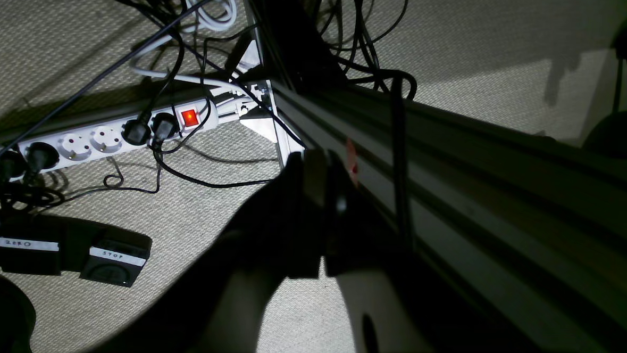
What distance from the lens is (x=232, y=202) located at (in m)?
0.598

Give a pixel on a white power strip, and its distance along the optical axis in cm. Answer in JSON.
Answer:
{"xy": [112, 139], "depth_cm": 44.3}

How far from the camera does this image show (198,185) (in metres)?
0.566

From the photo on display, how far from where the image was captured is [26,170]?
0.442m

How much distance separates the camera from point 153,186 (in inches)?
21.46

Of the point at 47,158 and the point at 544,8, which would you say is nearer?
the point at 47,158

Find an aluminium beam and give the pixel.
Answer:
(495, 159)

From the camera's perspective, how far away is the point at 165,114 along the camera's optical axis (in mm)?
449

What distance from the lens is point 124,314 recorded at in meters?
0.649

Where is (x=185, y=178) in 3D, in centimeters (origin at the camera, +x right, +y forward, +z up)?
(-24.7, 55.3, -0.3)

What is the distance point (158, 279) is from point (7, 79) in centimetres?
44.5

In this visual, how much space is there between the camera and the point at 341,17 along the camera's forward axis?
0.522 meters

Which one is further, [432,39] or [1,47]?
[432,39]

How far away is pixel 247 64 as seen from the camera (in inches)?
18.79

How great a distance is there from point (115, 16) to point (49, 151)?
0.229 m

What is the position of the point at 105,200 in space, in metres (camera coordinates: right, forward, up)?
(-0.390, 0.533, -0.045)

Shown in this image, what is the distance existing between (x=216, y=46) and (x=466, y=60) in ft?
1.707

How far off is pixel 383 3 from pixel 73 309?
2.942ft
